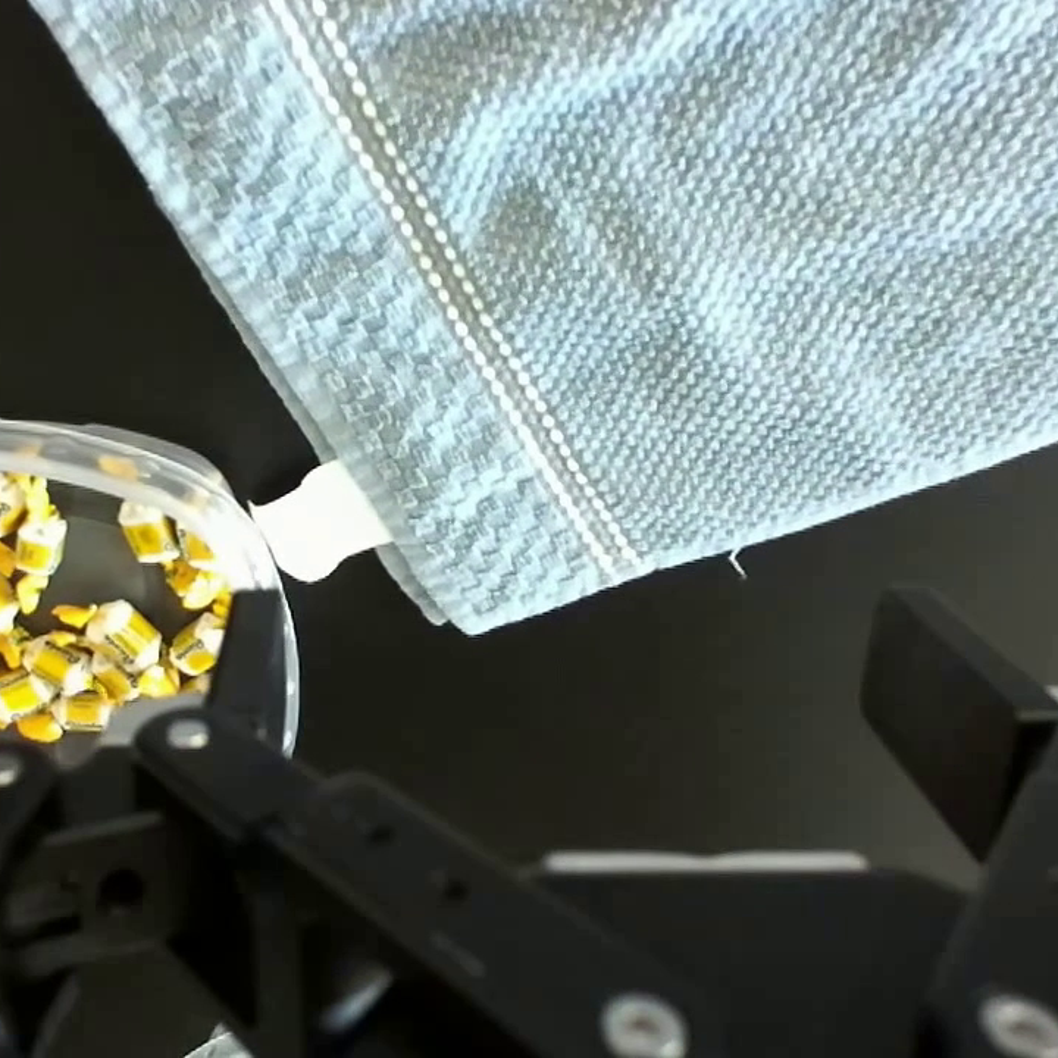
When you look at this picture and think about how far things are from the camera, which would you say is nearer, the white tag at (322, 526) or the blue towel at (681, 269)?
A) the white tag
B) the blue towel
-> B)
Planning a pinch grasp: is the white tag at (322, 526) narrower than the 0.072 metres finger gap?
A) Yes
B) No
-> A)
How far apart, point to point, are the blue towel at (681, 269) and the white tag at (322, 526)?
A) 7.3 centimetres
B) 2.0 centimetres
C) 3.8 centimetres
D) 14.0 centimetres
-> D)
